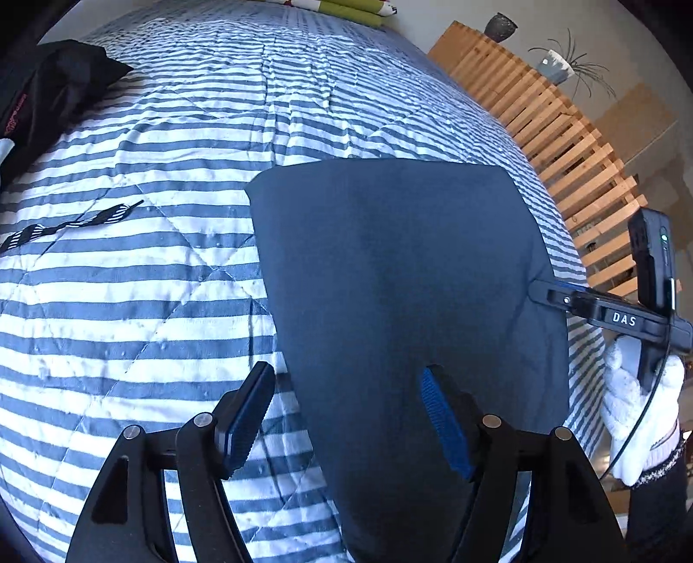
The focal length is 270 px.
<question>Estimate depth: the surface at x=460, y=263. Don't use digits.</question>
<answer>twenty centimetres</answer>
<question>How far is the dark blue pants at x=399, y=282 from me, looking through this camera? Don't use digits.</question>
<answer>seventeen centimetres</answer>
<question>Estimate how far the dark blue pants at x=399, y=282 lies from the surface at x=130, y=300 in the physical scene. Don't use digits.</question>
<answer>seventeen centimetres</answer>
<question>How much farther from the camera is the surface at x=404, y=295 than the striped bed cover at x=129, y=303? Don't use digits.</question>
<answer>six centimetres</answer>
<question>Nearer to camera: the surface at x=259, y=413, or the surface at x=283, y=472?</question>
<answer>the surface at x=259, y=413</answer>
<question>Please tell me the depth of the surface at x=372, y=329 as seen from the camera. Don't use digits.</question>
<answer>fifteen centimetres</answer>
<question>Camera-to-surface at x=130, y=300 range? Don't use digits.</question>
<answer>eleven centimetres</answer>
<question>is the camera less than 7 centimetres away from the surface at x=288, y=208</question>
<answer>no</answer>
